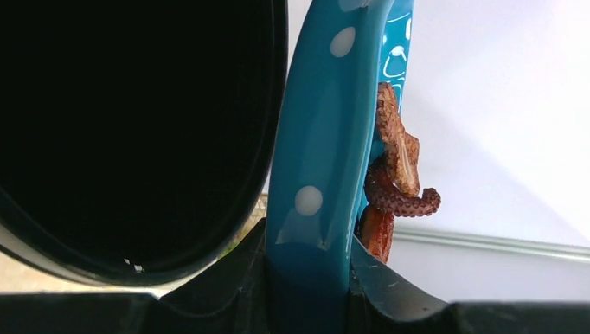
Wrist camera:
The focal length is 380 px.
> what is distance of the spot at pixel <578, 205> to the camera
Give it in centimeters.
83.9 cm
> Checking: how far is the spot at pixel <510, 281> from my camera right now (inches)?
37.7 in
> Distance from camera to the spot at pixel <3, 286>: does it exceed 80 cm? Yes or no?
No
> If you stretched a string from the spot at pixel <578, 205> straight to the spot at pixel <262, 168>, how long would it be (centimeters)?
90.1 cm
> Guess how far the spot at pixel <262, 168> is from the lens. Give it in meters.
0.250 m
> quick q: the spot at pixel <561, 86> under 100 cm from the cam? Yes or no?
Yes
